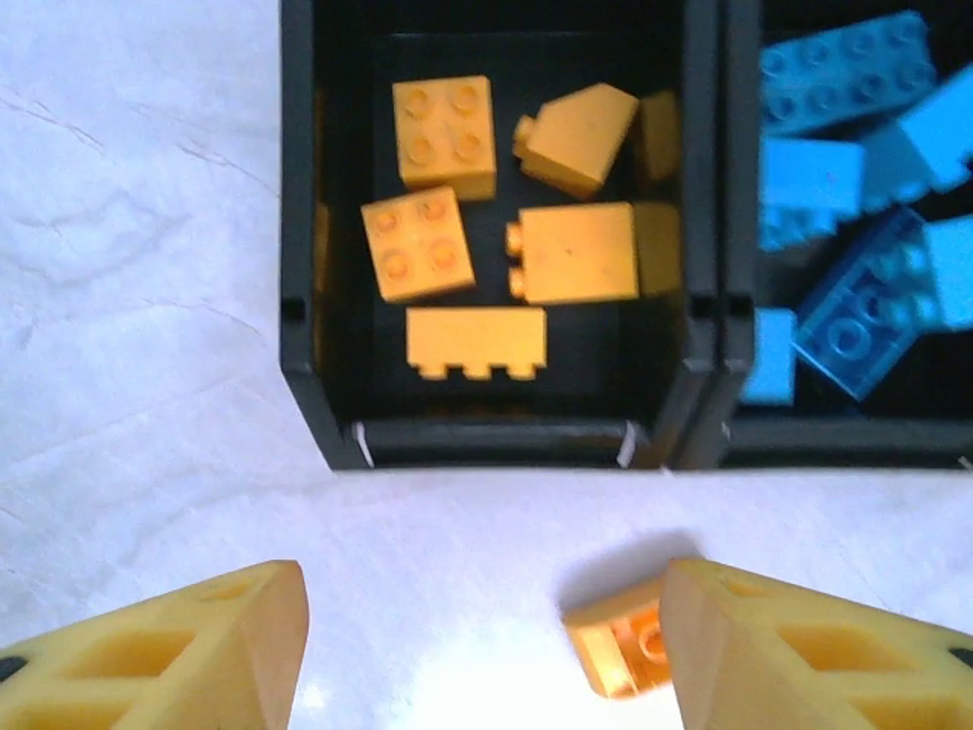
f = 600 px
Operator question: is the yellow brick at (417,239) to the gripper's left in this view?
yep
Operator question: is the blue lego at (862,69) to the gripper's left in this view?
nope
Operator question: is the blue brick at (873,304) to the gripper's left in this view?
nope
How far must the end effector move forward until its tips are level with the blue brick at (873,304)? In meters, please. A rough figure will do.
around 0.13 m
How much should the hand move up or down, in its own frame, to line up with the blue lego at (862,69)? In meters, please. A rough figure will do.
up: 0.08 m
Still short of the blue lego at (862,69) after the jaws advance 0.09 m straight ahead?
yep
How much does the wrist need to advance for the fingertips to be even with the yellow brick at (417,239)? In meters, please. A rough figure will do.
around 0.13 m
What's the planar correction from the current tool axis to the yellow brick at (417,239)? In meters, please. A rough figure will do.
left: 0.02 m, up: 0.02 m
